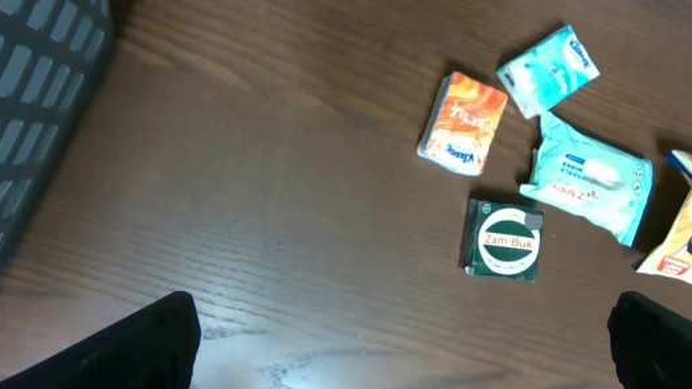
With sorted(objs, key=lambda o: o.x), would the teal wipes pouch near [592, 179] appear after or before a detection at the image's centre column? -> after
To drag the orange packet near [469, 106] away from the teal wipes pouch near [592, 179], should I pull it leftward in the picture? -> yes
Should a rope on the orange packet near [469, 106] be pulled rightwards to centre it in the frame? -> no
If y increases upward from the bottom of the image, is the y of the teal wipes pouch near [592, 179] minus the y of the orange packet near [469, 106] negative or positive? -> negative
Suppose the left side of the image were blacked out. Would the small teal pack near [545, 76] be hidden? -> no
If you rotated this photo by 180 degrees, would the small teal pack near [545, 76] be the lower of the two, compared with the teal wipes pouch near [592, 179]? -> yes
